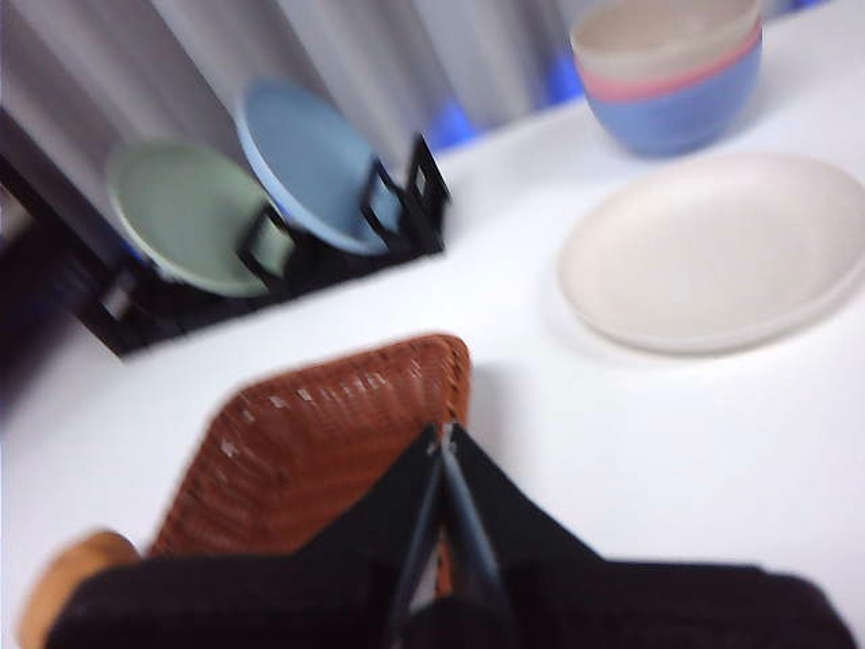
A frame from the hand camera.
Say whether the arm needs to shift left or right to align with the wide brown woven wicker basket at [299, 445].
Left, that's it.

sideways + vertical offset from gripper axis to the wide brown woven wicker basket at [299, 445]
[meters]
You'd move 0.108 m left and 0.179 m down.

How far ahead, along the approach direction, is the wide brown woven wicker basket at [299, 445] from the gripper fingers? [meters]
0.288 m forward.

